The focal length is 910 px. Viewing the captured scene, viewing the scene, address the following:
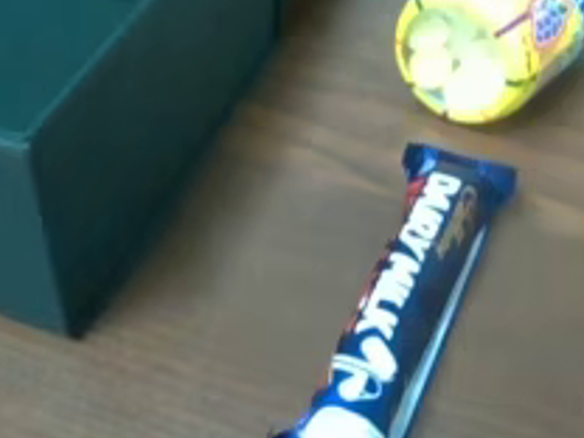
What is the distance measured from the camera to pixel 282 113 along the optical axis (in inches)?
14.18

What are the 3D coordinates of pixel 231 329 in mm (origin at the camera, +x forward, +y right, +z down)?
(282, -19, 35)

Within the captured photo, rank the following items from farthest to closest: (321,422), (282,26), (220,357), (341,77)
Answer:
1. (282,26)
2. (341,77)
3. (220,357)
4. (321,422)

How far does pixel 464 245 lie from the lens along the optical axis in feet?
0.946

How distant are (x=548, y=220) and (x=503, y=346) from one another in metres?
0.061

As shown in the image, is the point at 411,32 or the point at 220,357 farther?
the point at 411,32

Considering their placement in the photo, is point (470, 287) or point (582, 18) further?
point (582, 18)

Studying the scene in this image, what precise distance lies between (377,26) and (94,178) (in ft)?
0.623

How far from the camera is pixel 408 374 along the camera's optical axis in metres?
0.247

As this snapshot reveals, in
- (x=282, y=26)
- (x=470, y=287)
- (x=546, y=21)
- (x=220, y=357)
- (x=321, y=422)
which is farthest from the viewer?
(x=282, y=26)

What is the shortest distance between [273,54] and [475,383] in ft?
0.579

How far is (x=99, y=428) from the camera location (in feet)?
0.835

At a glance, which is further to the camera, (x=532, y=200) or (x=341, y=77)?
(x=341, y=77)

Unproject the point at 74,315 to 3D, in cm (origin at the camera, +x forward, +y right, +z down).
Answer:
(27.2, -6.6, 3.0)

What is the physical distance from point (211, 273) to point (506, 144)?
12.7 cm

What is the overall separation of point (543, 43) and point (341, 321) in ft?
0.403

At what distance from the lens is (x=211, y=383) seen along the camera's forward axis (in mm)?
267

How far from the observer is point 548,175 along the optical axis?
340 mm

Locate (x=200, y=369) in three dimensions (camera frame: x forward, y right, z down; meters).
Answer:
(0.271, -0.028, 0.045)

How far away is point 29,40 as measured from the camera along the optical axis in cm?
38.3

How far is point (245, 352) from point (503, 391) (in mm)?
77

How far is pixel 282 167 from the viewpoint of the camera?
33.7 centimetres

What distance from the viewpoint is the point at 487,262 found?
30.7cm
